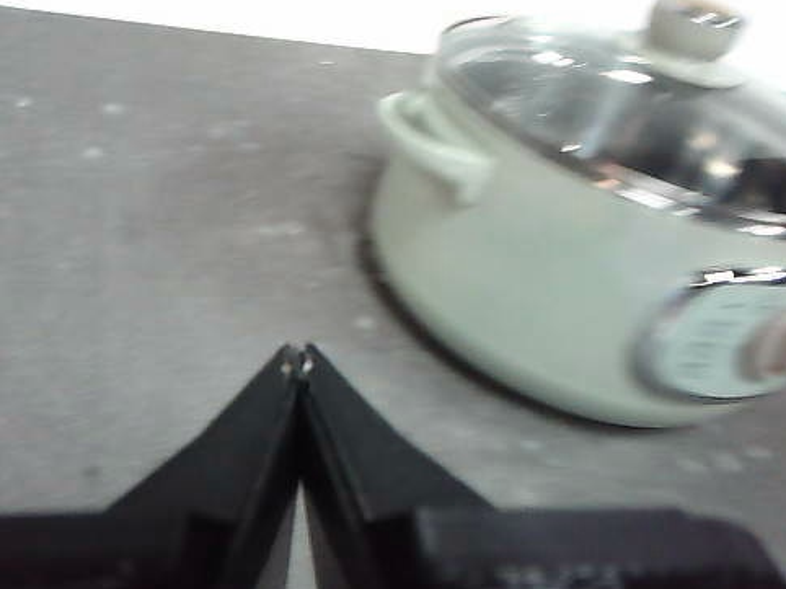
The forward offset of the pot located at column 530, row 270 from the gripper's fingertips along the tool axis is 20 centimeters.
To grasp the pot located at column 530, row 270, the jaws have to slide right.
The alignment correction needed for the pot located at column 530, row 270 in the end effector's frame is 11 centimeters to the right and 7 centimeters down.
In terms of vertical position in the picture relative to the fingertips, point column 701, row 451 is further down.
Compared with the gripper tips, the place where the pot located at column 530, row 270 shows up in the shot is higher.
